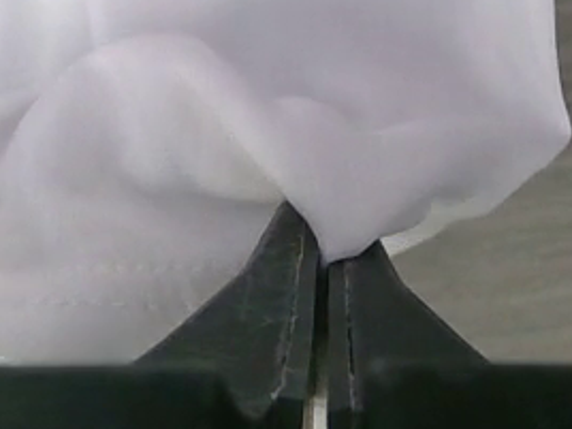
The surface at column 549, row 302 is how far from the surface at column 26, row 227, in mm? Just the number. 133
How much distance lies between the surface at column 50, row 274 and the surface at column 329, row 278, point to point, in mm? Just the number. 67
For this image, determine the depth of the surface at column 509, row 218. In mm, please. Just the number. 214
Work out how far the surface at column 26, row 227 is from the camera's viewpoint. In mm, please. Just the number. 159
